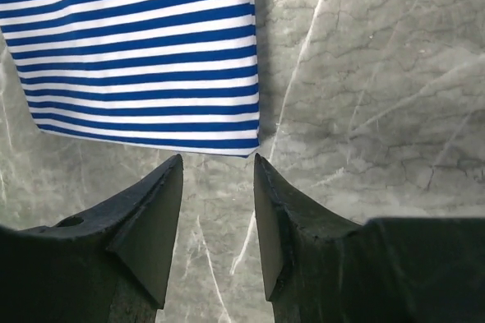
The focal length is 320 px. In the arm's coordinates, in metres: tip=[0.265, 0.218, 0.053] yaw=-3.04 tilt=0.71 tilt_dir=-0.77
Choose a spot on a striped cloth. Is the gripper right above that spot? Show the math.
Striped cloth: at (127, 23)
Spot straight below the gripper: (242, 144)
Offset right in the picture ~ -0.067 m
Offset up in the picture ~ 0.060 m
Picture right, in the arm's axes = (cos(yaw), sin(yaw)) = (cos(-3.04), sin(-3.04)) = (-0.995, -0.101)
Picture up, in the arm's axes = (-sin(yaw), cos(yaw)) = (0.101, -0.995)
Move = offset right * picture right + offset up * picture up = -0.067 * (-0.995, -0.101) + 0.060 * (0.101, -0.995) = (0.073, -0.053) m
New position = tip + move = (0.265, 0.218) + (0.073, -0.053) = (0.338, 0.165) m
Length of the move = sqrt(0.073**2 + (-0.053)**2) = 0.090 m
Lined up (within 0.02 m)? 0.090 >= 0.02, so no
